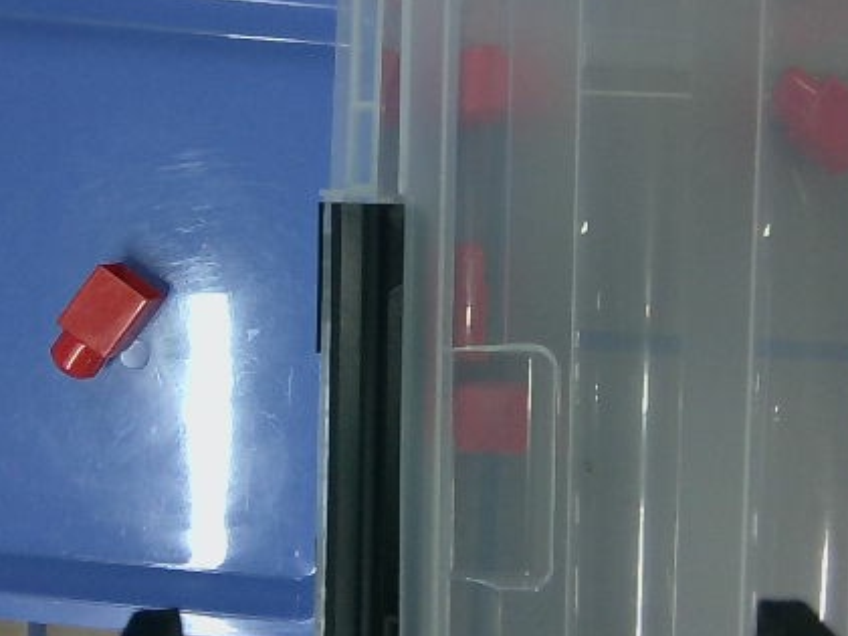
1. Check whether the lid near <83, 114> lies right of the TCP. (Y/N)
N
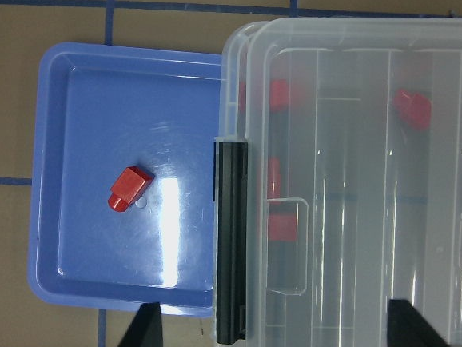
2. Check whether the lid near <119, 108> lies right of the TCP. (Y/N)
N
